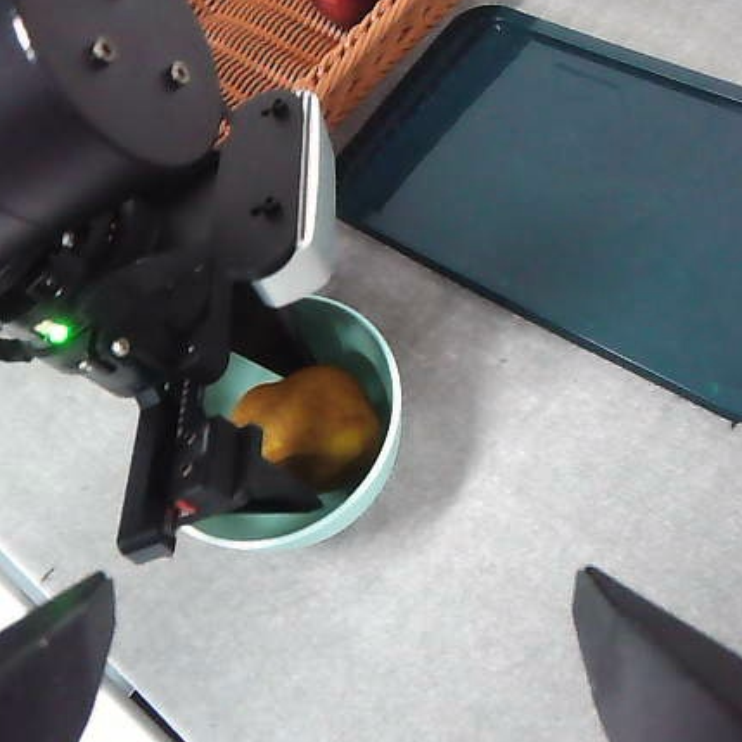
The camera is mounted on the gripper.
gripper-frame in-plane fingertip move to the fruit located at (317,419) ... 12 mm left, then 53 mm down
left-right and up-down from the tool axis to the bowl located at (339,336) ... 2 mm left, then 26 mm down
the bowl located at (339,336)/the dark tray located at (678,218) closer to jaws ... The bowl
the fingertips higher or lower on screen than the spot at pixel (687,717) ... Higher
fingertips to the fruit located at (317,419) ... 211 mm
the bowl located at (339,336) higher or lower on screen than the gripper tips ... Higher
